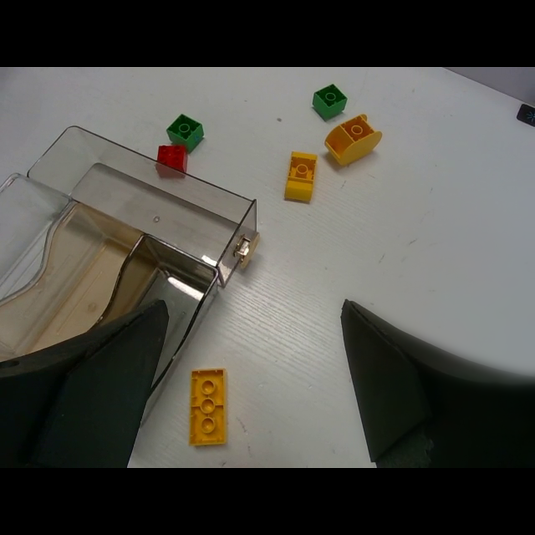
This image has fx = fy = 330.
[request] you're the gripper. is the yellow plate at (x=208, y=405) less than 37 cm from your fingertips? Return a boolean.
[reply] True
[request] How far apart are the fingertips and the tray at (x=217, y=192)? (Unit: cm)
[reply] 21.6 cm
